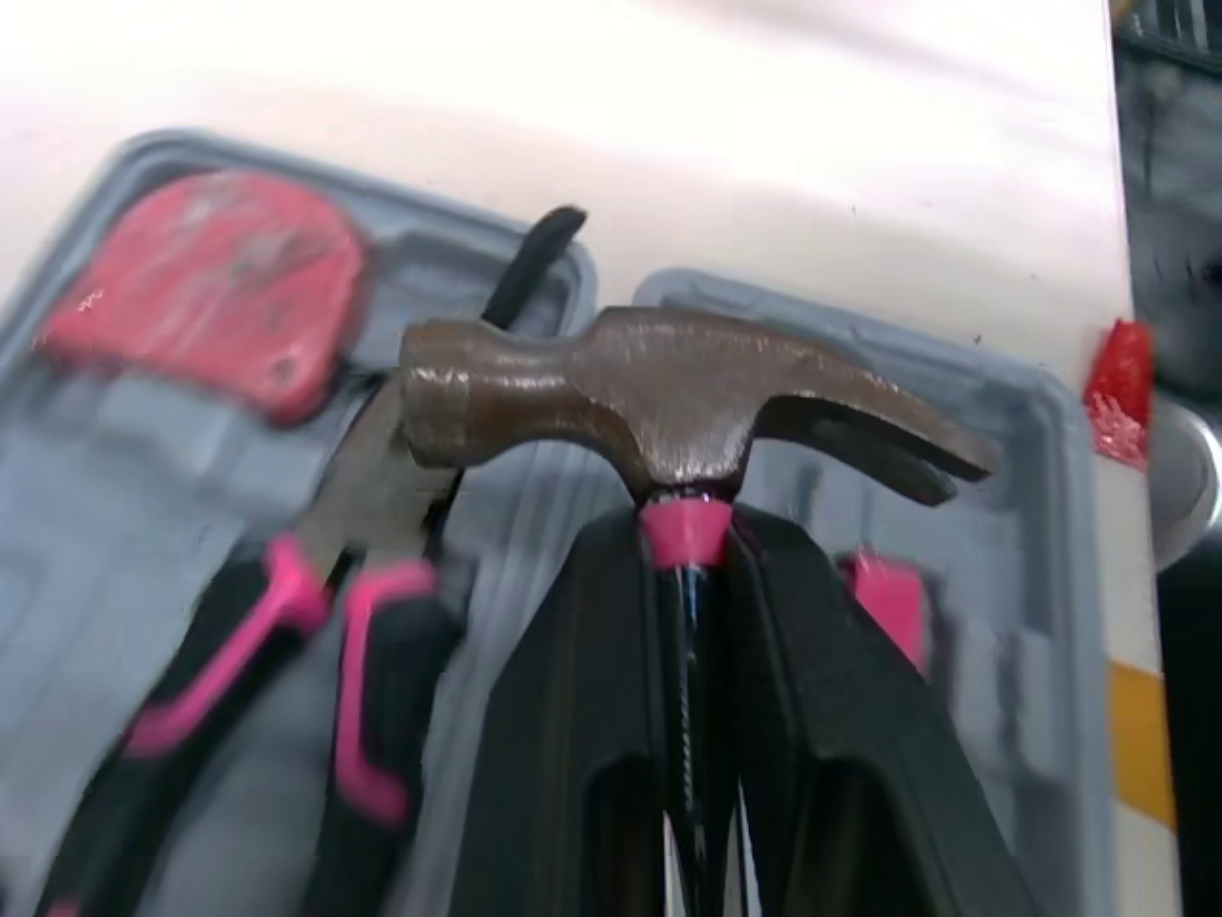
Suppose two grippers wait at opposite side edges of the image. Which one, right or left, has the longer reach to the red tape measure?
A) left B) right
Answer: B
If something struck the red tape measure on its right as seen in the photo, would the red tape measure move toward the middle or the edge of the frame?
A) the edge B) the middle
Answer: A
